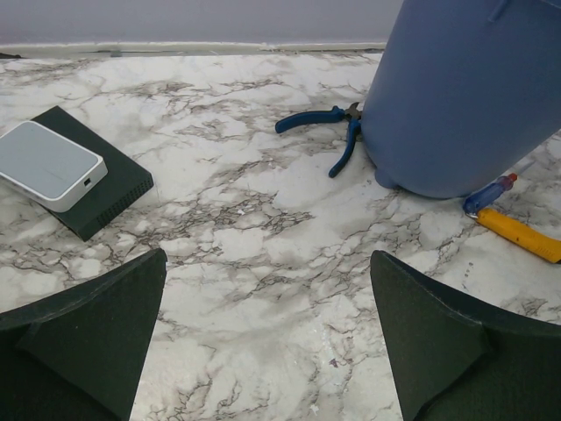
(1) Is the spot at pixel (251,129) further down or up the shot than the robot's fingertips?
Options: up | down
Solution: up
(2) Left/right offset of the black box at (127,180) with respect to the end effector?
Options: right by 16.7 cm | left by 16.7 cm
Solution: left by 16.7 cm
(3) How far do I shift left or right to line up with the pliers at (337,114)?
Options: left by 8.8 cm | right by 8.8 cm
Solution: right by 8.8 cm
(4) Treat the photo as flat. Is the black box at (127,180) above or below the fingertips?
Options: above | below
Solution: above
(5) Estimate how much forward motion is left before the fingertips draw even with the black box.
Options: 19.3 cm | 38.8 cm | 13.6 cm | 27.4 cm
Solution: 19.3 cm
